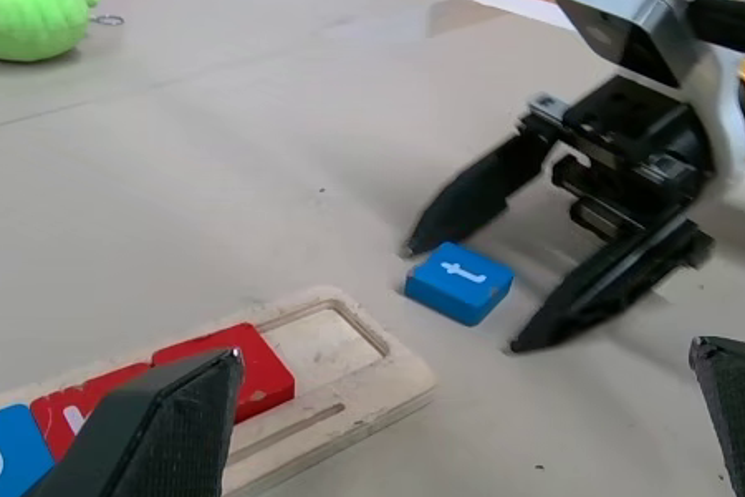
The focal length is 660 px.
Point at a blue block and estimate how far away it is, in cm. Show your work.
Location: (462, 284)
Endpoints: (420, 265), (499, 302)
Size in pixels = sqrt((499 - 420)^2 + (302 - 265)^2) = 87 px
Real size: about 3.1 cm
Depth = focal length * real size / size in pixels = 660 * 3.1 / 87 = 23.5 cm
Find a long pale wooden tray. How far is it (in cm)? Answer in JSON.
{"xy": [358, 380], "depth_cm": 19.8}
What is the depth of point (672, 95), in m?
0.229
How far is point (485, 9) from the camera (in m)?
0.590
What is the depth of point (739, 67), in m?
0.220
